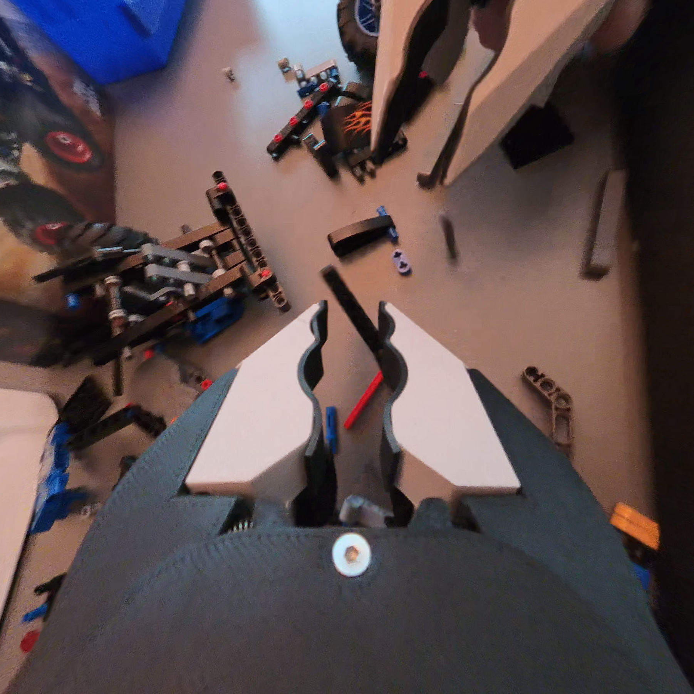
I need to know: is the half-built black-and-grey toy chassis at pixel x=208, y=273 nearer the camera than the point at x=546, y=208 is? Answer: No
